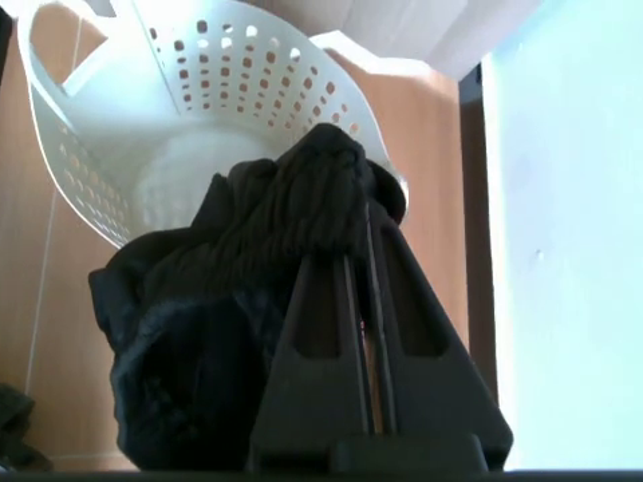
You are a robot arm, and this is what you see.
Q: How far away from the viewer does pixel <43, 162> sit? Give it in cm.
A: about 78.8cm
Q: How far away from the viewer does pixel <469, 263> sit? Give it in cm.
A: about 96.4cm
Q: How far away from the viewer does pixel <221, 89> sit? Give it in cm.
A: about 74.9cm
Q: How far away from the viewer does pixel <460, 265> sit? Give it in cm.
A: about 96.3cm
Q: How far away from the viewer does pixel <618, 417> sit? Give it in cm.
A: about 59.3cm
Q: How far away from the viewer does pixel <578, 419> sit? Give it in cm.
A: about 65.5cm
